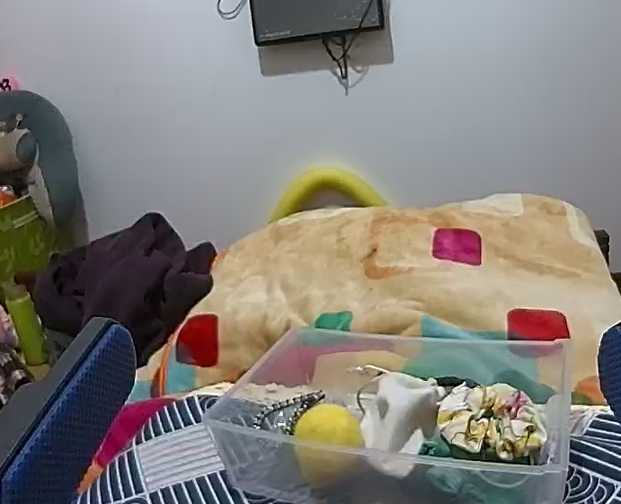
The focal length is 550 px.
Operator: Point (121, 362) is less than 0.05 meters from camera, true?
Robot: no
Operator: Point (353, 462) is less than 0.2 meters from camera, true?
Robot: no
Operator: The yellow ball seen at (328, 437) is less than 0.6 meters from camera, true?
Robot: yes
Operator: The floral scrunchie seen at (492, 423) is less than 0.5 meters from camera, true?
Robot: yes
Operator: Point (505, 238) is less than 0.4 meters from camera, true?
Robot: no
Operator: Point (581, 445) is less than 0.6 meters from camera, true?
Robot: yes
